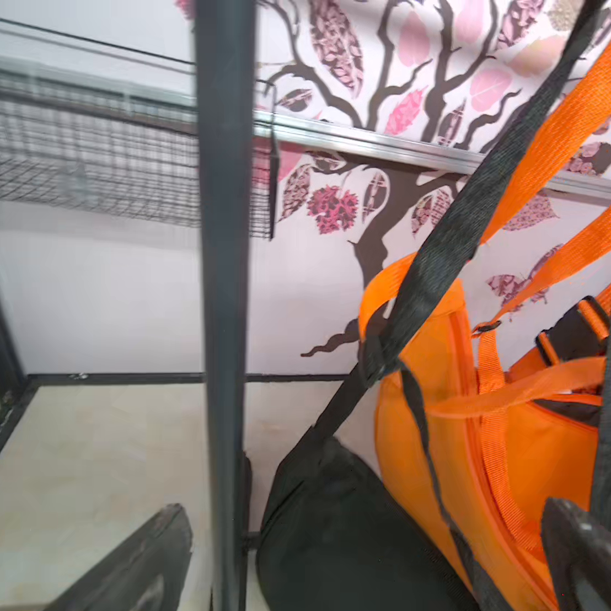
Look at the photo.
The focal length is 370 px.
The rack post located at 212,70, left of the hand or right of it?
left
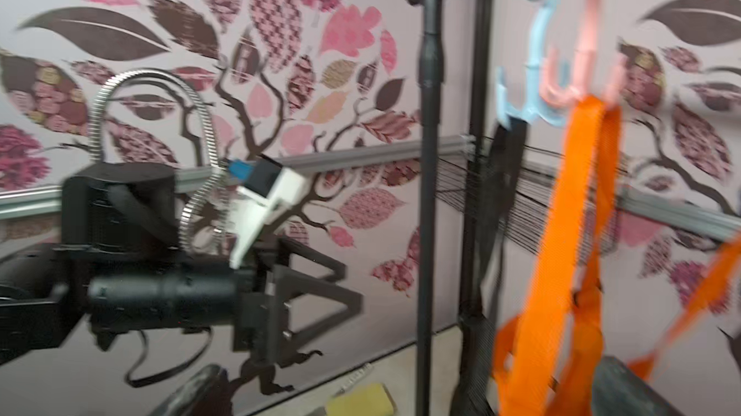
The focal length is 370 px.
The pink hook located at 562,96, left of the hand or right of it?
right
